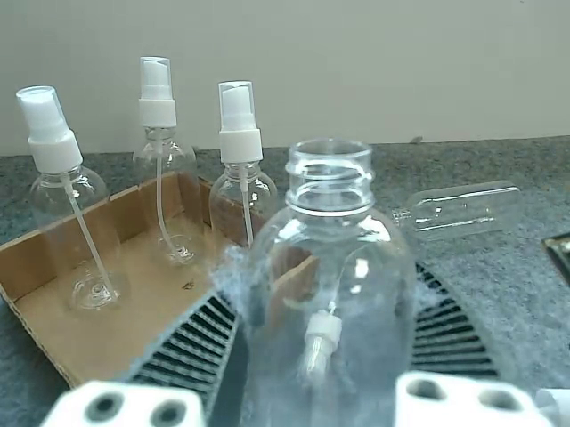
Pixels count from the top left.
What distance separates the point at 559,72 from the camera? Approx. 46.1 centimeters
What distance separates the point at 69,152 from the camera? Approx. 22.0 centimeters
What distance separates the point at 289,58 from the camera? Approx. 41.3 centimeters
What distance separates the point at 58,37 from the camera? Approx. 37.7 centimeters
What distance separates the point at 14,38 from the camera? Approx. 37.2 centimeters
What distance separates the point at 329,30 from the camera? Approx. 40.3 centimeters
